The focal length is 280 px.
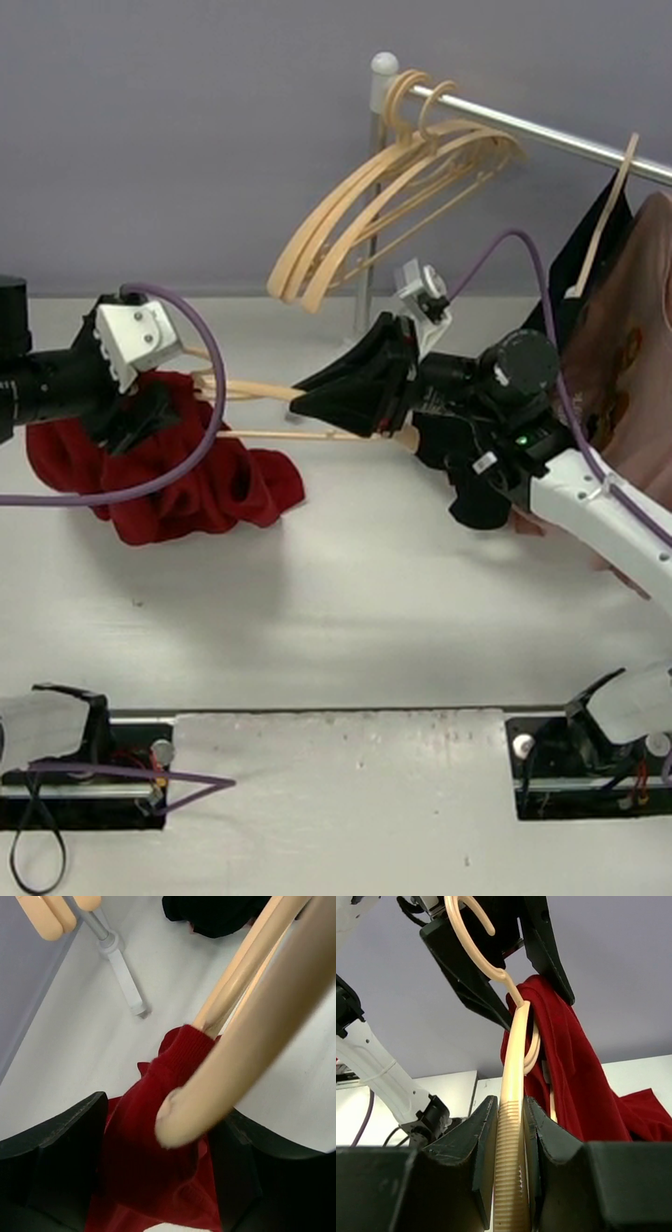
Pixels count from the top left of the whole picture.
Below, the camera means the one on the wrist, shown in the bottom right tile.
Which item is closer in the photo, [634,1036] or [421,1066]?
[634,1036]

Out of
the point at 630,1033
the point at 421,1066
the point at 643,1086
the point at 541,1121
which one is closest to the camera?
the point at 541,1121

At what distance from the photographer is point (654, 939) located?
0.590m

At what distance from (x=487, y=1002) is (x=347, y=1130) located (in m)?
0.688

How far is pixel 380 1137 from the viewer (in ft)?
2.264

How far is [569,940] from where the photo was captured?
602mm

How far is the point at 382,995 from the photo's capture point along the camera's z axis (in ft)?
2.312

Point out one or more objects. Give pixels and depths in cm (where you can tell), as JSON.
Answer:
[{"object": "hanger", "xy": [513, 1176]}, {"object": "t-shirt", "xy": [575, 1078], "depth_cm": 25.2}]

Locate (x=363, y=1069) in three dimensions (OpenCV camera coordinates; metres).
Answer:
(-0.226, 0.008, 0.444)

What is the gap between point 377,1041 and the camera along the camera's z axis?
1.497 feet

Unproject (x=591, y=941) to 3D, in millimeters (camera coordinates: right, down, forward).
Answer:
(195, -270, 602)

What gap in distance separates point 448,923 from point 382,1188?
8.32 inches

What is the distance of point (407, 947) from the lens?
0.629 meters

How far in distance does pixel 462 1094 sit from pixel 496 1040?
177mm

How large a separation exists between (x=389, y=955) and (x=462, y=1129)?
2.176 ft

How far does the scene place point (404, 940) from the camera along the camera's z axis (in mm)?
621

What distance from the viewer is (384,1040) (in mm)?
784

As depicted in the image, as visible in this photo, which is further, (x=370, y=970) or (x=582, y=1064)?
(x=370, y=970)
